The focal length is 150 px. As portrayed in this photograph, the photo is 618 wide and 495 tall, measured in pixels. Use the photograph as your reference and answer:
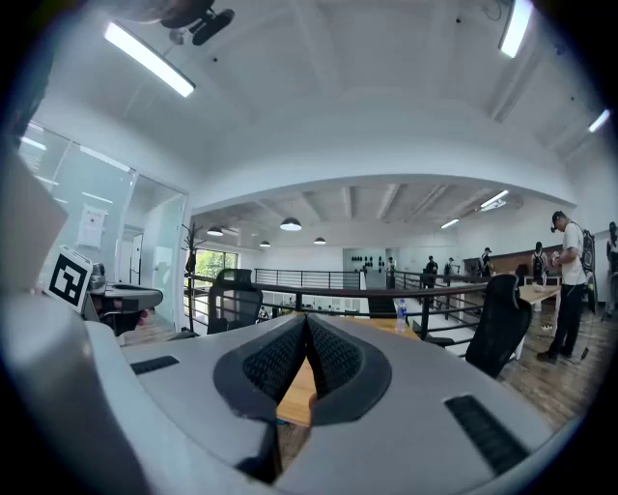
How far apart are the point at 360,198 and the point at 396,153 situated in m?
3.884

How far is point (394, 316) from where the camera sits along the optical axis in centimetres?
120.1

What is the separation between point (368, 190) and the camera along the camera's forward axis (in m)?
4.550

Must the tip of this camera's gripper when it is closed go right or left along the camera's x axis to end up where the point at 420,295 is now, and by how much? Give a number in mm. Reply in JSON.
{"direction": "right", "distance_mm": 1047}

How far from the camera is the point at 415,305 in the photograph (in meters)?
3.529

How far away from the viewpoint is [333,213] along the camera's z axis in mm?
6302

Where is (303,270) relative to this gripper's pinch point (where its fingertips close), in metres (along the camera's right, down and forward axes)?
(-0.315, 1.176, 6.736)

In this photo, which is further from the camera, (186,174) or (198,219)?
(198,219)

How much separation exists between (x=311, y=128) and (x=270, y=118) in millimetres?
848

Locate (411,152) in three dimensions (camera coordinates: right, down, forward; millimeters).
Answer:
(1163, -1056, 1310)

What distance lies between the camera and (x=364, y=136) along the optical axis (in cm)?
150.1

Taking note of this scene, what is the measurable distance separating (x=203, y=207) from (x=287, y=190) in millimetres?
1608

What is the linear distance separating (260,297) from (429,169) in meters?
2.104

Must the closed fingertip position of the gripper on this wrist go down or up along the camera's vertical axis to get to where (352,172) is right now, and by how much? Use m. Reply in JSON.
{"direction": "up", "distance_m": 0.836}

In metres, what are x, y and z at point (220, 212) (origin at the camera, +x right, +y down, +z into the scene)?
(-3.738, -1.337, 5.444)

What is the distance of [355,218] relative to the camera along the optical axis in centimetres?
647.9

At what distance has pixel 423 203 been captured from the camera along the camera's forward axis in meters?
4.275

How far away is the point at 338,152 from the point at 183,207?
101.86 inches

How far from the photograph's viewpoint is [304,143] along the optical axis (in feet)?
5.642

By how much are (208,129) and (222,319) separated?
3029mm

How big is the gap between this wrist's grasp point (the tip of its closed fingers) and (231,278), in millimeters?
1272

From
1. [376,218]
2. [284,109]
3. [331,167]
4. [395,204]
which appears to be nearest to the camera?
[331,167]

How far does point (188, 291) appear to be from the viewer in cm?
164.4

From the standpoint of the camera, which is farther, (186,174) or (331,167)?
(186,174)

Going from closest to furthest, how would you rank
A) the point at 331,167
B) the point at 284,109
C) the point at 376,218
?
the point at 331,167 < the point at 284,109 < the point at 376,218

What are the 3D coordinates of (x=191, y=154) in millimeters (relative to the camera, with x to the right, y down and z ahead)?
(-2263, -1718, 2055)

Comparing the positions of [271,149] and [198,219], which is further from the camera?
[198,219]
